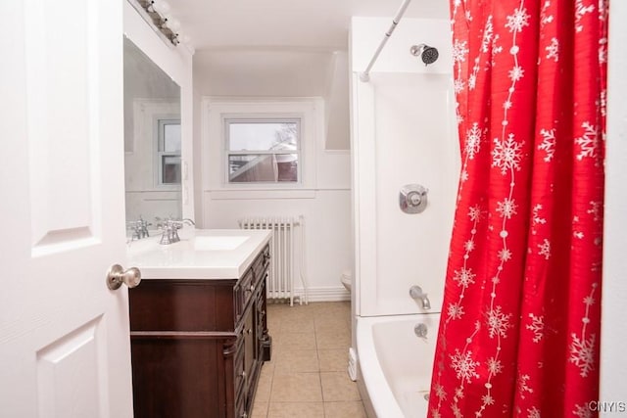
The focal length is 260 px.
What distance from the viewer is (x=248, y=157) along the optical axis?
279cm

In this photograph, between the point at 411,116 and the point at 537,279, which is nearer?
the point at 537,279

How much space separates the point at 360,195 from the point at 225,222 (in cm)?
169

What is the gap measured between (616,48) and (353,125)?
4.26ft

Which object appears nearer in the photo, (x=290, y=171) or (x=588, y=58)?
(x=588, y=58)

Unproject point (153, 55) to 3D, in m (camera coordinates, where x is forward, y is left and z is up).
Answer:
(1.40, 0.86, 0.83)

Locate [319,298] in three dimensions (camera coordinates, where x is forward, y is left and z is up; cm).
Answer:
(277, -7, -95)

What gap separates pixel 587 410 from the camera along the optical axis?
0.37 m

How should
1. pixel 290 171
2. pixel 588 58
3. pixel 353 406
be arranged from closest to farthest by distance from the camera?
1. pixel 588 58
2. pixel 353 406
3. pixel 290 171

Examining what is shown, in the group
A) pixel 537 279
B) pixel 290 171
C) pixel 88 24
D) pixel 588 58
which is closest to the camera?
pixel 588 58

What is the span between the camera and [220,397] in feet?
3.14

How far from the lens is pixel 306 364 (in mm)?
1748

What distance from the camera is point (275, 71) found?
7.14ft

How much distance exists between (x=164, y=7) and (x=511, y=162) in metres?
1.77

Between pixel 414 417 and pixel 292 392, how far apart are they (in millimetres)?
662

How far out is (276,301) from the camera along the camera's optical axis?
2732 millimetres

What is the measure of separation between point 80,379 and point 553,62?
1.07 meters

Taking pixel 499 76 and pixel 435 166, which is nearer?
pixel 499 76

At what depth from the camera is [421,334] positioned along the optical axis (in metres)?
1.48

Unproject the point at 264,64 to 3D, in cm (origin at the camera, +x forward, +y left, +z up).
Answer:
(205, 39, 114)

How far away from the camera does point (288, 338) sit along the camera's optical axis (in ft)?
6.79

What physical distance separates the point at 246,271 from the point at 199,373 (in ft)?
1.30

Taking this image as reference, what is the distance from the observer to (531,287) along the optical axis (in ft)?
1.43
